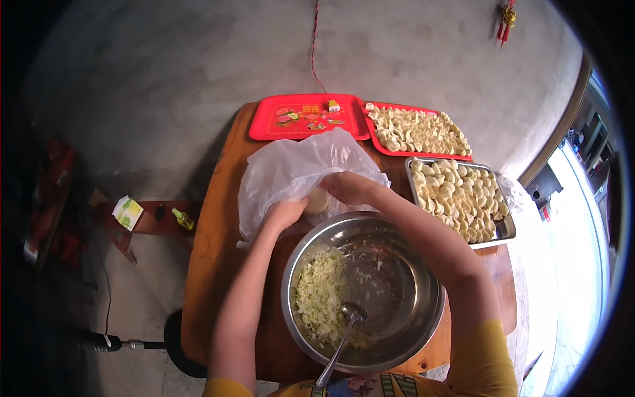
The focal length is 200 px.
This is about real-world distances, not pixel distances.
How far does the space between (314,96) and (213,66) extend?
414mm

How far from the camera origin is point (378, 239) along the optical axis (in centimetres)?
39.6

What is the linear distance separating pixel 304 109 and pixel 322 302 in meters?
0.611

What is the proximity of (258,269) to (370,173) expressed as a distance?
313mm

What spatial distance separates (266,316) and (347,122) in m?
0.601

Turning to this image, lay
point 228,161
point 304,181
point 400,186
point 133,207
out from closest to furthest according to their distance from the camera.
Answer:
point 304,181 < point 400,186 < point 228,161 < point 133,207

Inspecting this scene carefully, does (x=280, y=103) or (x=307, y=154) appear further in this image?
(x=280, y=103)

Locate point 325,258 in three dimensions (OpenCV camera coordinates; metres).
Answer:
(0.028, 0.105, 0.373)

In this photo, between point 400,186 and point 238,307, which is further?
point 400,186

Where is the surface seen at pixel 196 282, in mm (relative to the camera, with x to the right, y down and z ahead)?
(-251, 175, 370)

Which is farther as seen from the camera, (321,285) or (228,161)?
(228,161)

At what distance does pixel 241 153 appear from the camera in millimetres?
558

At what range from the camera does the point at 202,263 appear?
15.78 inches

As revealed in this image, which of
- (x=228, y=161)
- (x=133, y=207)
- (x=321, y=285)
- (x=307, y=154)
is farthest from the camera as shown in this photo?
(x=133, y=207)

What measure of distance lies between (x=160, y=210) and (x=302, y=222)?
69.2 centimetres

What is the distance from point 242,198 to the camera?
40.2 centimetres

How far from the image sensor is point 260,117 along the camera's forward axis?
629 mm

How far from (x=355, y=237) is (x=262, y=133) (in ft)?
1.365

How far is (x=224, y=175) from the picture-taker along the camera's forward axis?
0.521 metres

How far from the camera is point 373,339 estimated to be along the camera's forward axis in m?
0.297

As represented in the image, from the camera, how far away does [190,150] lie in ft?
3.107

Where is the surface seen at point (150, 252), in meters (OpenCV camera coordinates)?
(-1.067, 0.330, 1.014)

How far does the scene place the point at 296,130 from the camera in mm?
601
